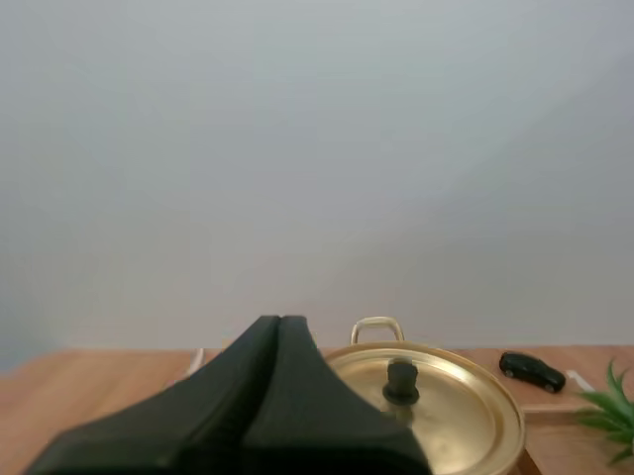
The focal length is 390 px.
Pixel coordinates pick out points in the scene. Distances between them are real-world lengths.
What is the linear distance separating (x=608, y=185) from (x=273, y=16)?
43.6 centimetres

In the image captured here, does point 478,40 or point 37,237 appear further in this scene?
point 37,237

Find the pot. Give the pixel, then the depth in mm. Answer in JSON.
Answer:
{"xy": [456, 406], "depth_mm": 290}

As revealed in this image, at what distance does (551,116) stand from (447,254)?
19.8 cm

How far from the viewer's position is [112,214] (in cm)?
46.5

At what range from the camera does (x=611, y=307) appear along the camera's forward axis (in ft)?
1.65

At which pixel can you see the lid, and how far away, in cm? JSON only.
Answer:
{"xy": [437, 412], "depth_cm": 28.0}

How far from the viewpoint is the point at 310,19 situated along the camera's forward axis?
1.342 feet

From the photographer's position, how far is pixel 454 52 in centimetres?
41.9

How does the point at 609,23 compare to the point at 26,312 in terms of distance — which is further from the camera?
the point at 26,312

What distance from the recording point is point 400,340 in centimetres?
38.4

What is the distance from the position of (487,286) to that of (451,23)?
1.032ft

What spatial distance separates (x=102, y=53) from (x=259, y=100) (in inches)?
6.91

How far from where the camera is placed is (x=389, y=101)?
432 mm

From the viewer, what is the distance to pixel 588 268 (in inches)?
19.19

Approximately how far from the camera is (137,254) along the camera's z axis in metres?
0.48

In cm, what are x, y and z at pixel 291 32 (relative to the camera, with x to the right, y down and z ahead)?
(-3.5, -22.0, 41.2)

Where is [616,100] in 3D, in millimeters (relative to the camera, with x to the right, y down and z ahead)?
(333, -155, 434)

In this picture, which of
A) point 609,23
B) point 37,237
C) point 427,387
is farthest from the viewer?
point 37,237
